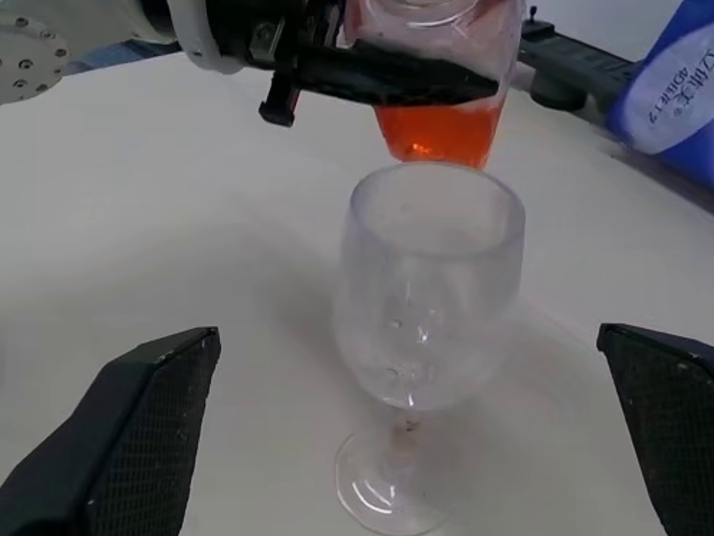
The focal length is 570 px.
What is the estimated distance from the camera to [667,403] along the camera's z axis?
82 millimetres

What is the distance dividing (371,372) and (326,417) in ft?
0.390

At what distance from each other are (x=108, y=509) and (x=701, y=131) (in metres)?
0.544

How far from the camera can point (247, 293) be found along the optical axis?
0.390 meters

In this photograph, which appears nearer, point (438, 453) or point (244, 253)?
point (438, 453)

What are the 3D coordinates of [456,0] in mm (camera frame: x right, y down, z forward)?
(32, -87, 188)

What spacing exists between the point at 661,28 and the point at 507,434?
0.538m

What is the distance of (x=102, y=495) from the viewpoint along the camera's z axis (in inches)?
2.35

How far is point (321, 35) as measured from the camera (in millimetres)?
214

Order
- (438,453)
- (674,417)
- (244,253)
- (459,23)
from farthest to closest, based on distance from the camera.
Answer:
1. (244,253)
2. (438,453)
3. (459,23)
4. (674,417)

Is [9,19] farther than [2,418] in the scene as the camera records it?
No

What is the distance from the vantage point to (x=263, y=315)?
37.4 centimetres

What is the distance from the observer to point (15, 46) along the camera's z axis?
0.747ft

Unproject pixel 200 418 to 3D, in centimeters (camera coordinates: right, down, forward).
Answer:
(-2.6, 2.5, 9.3)

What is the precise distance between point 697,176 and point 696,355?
0.487m

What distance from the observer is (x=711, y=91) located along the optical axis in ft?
1.551

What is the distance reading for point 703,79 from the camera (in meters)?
0.479
